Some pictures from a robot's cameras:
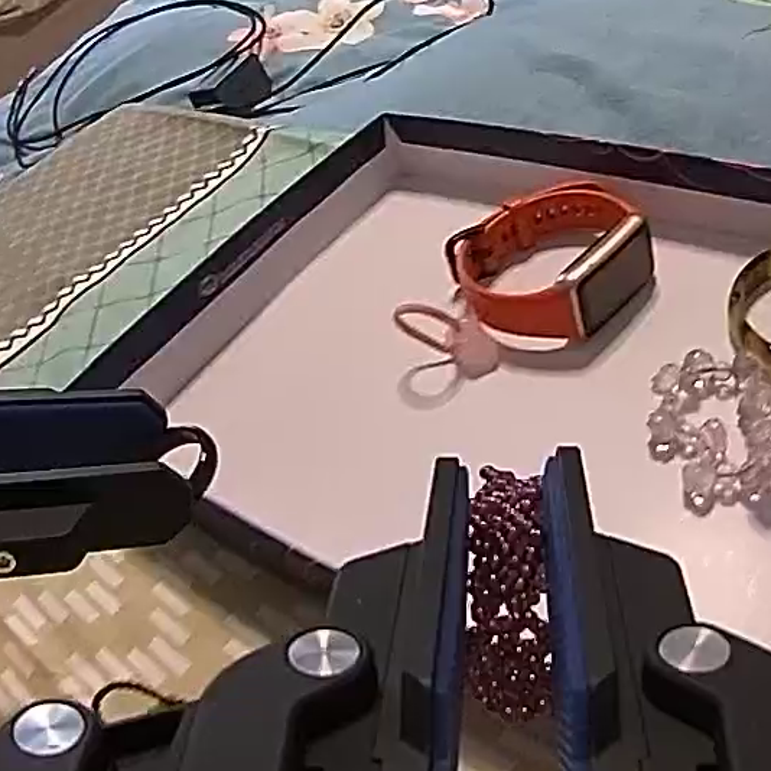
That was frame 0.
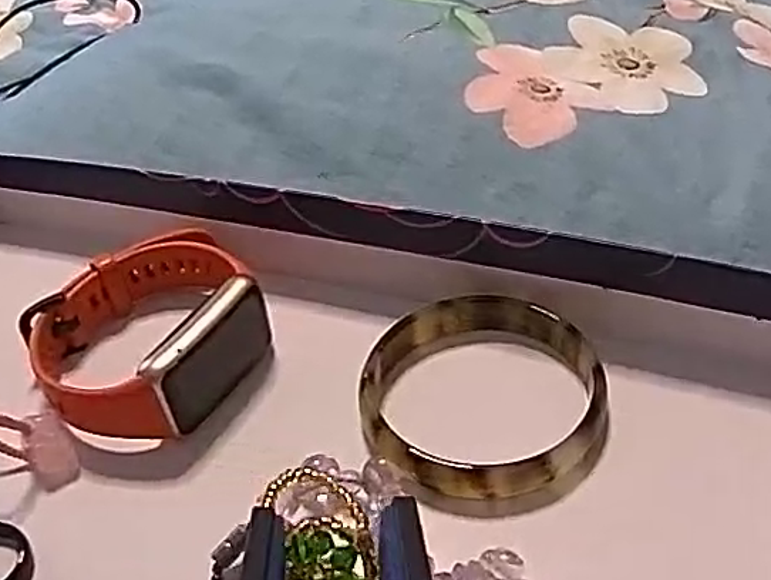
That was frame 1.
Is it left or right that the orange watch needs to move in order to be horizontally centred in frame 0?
left
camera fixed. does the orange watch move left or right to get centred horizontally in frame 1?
right
